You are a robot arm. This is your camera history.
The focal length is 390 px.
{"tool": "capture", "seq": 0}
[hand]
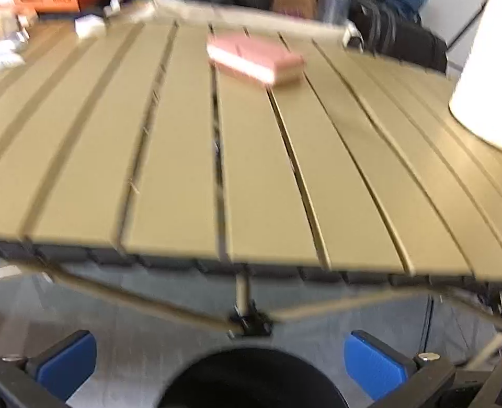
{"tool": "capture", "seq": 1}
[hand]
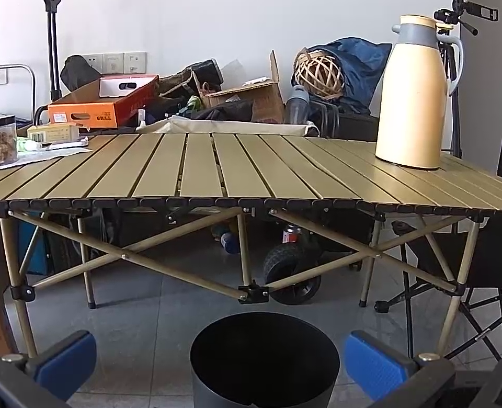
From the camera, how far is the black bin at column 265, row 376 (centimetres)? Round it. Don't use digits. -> Sixty-five centimetres.
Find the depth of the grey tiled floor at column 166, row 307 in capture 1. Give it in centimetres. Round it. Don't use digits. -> One hundred nine centimetres.
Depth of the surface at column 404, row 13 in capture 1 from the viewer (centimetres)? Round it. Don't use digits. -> One hundred forty-eight centimetres.
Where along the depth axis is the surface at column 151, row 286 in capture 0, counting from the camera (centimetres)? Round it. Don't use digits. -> Seventy-nine centimetres.
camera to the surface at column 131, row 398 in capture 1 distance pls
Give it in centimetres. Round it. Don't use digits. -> Seventy-four centimetres.
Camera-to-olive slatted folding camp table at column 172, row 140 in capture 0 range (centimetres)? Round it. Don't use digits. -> Thirty-one centimetres.
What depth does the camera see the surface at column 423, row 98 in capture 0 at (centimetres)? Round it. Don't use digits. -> Fifty-three centimetres.
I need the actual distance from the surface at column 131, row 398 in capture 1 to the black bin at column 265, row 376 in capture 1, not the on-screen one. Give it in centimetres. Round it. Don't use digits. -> Thirty-two centimetres.
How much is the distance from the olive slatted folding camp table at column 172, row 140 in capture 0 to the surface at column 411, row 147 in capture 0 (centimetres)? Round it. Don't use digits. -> Twenty-four centimetres.
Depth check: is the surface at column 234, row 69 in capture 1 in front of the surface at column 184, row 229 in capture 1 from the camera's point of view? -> No.
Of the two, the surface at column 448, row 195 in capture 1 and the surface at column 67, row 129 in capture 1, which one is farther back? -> The surface at column 67, row 129 in capture 1.
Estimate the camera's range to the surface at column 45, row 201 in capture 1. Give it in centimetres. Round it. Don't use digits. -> Forty-five centimetres.
